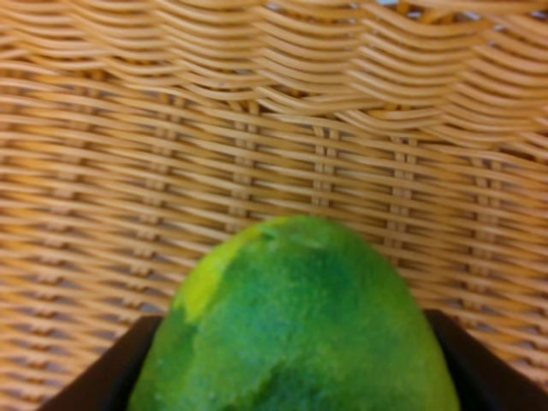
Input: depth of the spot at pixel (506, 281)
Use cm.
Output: Around 16.0cm.
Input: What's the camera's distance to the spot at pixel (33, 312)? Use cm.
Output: Around 16.2cm.
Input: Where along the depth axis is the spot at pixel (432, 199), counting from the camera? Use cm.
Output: Around 15.8cm.
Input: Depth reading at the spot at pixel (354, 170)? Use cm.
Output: Around 15.8cm.
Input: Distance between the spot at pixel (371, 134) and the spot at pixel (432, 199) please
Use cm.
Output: Around 2.7cm.
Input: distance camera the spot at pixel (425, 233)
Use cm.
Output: Around 15.9cm.
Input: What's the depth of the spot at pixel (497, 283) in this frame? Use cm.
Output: Around 16.0cm.
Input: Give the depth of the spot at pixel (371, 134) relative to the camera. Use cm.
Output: Around 15.7cm.
